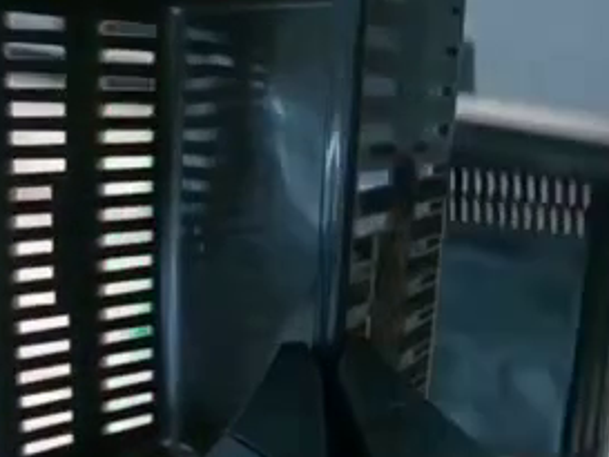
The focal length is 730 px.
### what is distance of the spot at pixel (199, 190) to the camera
I need it in cm.
19.7

### Range to the spot at pixel (45, 248), in cm?
17.9

### Pick the farther one: the spot at pixel (378, 88) or the spot at pixel (255, 248).
spot at pixel (255, 248)

### What's the distance from my viewpoint to the spot at pixel (114, 61), in cm?
18.9

### which of the spot at pixel (509, 324) and the spot at pixel (447, 426) does the camera see from farther away
spot at pixel (509, 324)

### Could you tell me how far apart the spot at pixel (255, 248) and the spot at pixel (199, 190) really are, in cm?
2.3

### how far is the spot at pixel (447, 426) from the spot at pixel (114, 61) in real life
I need it in cm.
14.4

### Now find how far the spot at pixel (509, 324) is from the spot at pixel (378, 88). I need it in cm.
29.2

